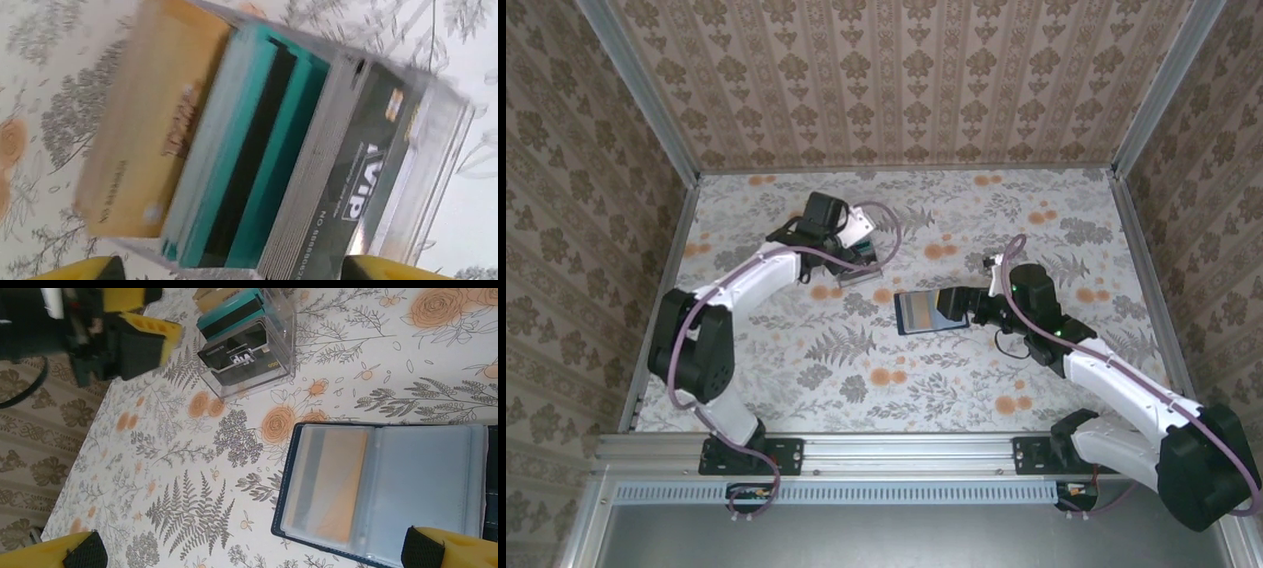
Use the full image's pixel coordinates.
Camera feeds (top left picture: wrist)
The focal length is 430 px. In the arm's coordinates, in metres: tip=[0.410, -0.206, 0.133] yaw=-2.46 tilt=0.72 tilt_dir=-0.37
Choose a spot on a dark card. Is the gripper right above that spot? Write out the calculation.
Dark card: pixel (363, 184)
Where the gripper would land: (299, 243)
Error right in the image ≈ 0.019 m
Error up in the image ≈ 0.019 m
Image right, in the arm's axes = (cos(yaw), sin(yaw)) = (cos(-2.46), sin(-2.46)) = (-0.777, -0.630)
Image up, in the arm's axes = (-sin(yaw), cos(yaw)) = (0.630, -0.777)
Move = error right · image right + error up · image up = 0.019 · (-0.777, -0.630) + 0.019 · (0.630, -0.777) = (-0.003, -0.027) m
Goal = tip + move = (0.410, -0.206) + (-0.003, -0.027) = (0.407, -0.233) m
Length of the move = √((-0.003)² + (-0.027)²) = 0.027 m
Lined up (within 0.02 m)? 0.027 ≥ 0.02, so no
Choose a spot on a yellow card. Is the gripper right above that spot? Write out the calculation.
Yellow card: pixel (144, 131)
Where the gripper would land: (299, 243)
Error right in the image ≈ -0.053 m
Error up in the image ≈ 0.041 m
Image right, in the arm's axes = (cos(yaw), sin(yaw)) = (cos(-2.46), sin(-2.46)) = (-0.777, -0.630)
Image up, in the arm's axes = (-sin(yaw), cos(yaw)) = (0.630, -0.777)
Move = error right · image right + error up · image up = -0.053 · (-0.777, -0.630) + 0.041 · (0.630, -0.777) = (0.067, 0.002) m
Goal = tip + move = (0.410, -0.206) + (0.067, 0.002) = (0.477, -0.204) m
Length of the move = √(0.067² + 0.002²) = 0.067 m
Lined up (within 0.02 m)? 0.067 ≥ 0.02, so no
